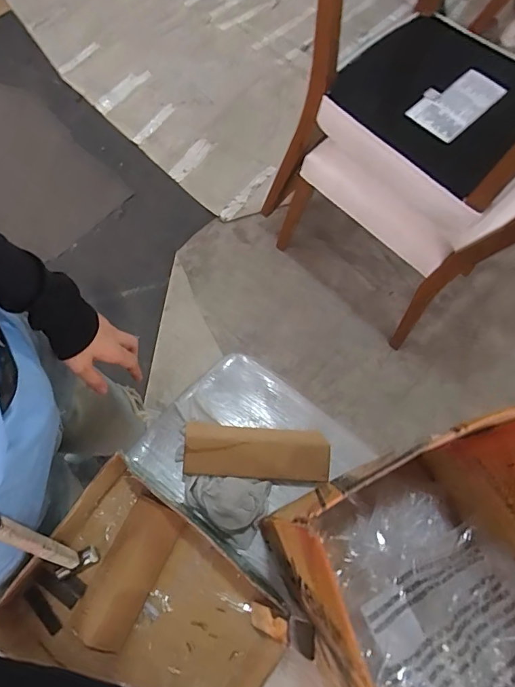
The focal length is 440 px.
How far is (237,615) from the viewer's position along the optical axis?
0.506 metres

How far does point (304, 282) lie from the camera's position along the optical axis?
59.81 inches

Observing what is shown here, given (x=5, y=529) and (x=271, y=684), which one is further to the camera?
(x=271, y=684)

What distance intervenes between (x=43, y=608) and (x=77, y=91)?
6.625 feet

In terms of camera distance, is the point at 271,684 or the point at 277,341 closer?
the point at 271,684

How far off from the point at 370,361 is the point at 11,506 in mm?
1242

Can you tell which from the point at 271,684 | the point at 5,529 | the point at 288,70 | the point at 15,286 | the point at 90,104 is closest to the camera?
the point at 5,529

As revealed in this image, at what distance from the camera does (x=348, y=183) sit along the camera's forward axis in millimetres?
1176

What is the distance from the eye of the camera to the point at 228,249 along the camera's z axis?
1.540m

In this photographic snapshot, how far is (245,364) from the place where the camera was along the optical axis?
65.3cm

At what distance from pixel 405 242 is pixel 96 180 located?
4.066 ft

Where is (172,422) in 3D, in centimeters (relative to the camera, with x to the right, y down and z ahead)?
(-11.9, 10.9, 60.2)

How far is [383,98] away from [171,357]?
2.973ft

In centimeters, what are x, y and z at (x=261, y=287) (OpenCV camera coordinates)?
(0.9, -19.2, 150.0)

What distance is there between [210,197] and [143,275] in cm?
41.7

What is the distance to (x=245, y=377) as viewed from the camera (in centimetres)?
64.1

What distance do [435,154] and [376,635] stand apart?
990mm

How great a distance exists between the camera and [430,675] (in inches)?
17.82

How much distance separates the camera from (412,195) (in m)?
1.062

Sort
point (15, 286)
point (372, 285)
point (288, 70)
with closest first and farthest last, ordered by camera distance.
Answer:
1. point (15, 286)
2. point (372, 285)
3. point (288, 70)

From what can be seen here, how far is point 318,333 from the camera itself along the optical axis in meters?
1.489

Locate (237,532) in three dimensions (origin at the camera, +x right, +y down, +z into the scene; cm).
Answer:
(-2.6, 22.6, 53.3)

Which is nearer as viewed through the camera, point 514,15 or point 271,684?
point 271,684
